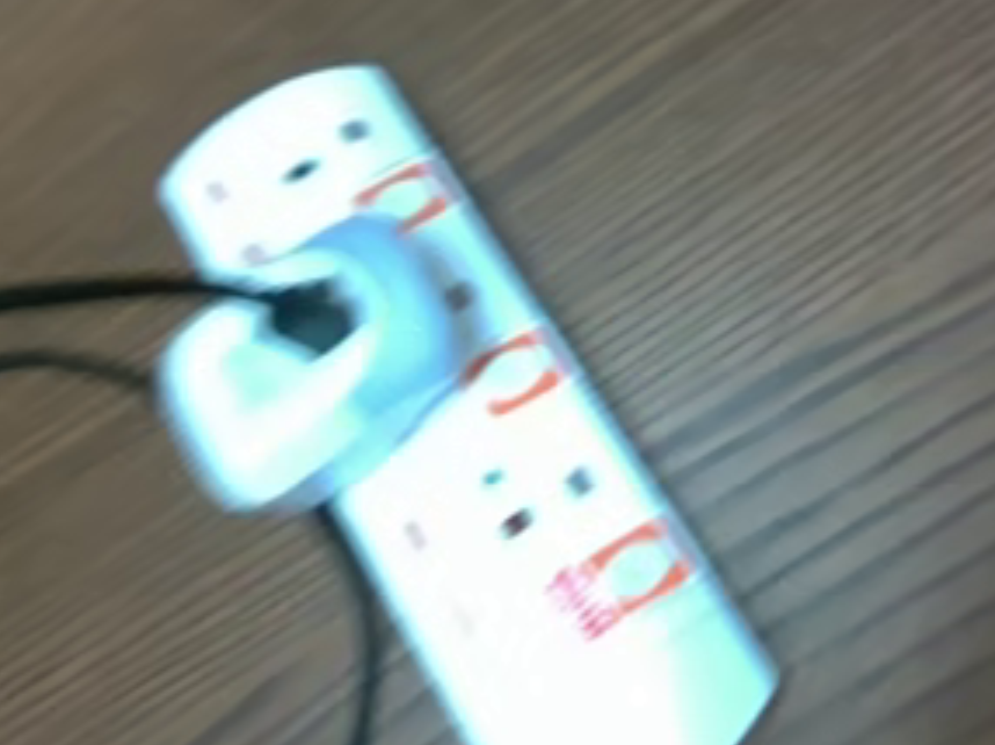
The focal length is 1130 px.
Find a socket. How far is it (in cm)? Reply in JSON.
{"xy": [579, 638], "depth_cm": 25.9}
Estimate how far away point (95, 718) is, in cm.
32.7
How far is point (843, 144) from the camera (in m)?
0.28
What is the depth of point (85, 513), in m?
0.34
